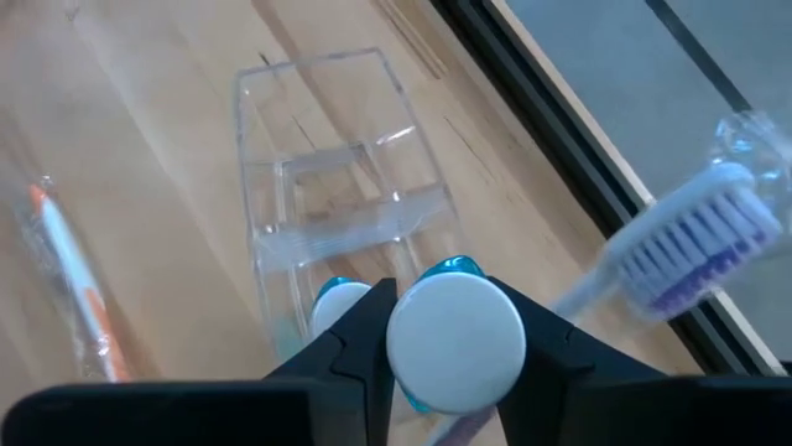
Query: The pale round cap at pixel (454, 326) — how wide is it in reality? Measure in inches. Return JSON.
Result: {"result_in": 0.9}
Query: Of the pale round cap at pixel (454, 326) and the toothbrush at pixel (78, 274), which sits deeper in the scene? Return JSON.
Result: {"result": "toothbrush"}
